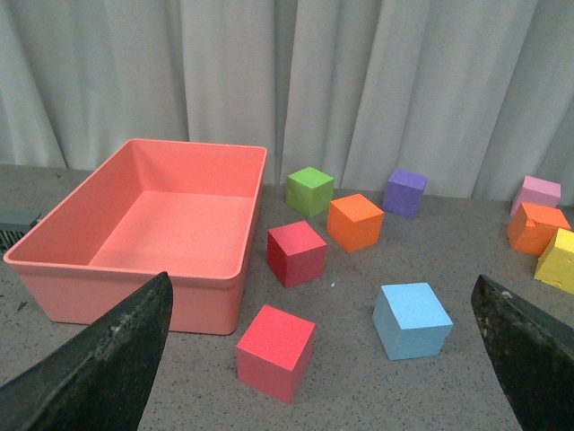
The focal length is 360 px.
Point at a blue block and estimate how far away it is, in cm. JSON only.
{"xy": [413, 325], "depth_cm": 37.6}
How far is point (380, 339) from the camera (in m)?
0.43
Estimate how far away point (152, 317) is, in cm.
8.6
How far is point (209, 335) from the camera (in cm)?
42.1
